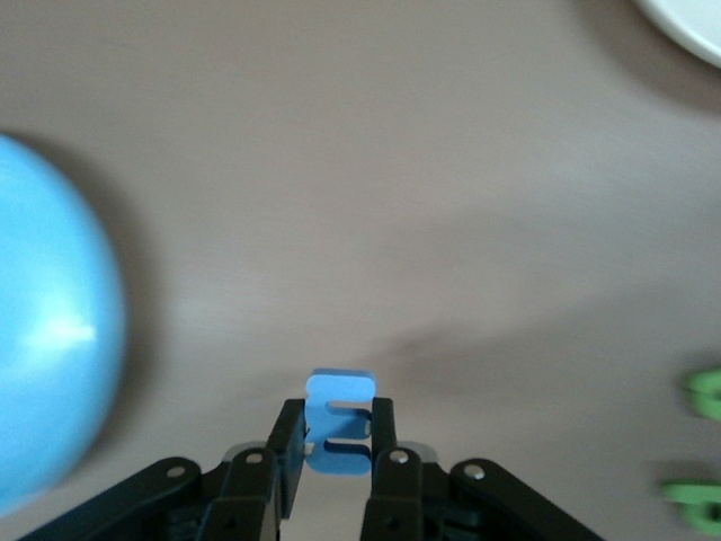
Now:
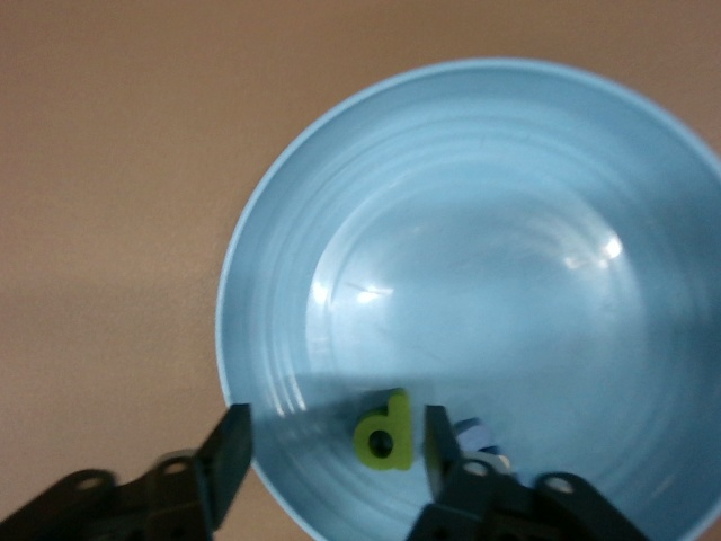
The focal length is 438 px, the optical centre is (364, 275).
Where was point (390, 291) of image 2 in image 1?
out of view
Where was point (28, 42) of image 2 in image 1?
out of view
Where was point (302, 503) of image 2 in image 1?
out of view
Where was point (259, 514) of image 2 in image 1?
out of view
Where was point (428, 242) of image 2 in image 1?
out of view
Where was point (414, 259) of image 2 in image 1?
out of view
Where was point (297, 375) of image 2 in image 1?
out of view
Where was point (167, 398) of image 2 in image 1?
out of view
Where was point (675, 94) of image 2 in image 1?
[95, 123]
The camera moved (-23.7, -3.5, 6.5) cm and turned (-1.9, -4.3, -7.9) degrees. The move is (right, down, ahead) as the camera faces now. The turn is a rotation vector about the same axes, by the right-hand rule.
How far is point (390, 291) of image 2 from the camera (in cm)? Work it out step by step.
Same point in image 1: out of view, so can't triangulate
Depth ≈ 18.4 cm
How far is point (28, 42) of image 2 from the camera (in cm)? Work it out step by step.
Same point in image 1: out of view, so can't triangulate
Depth ≈ 20.9 cm
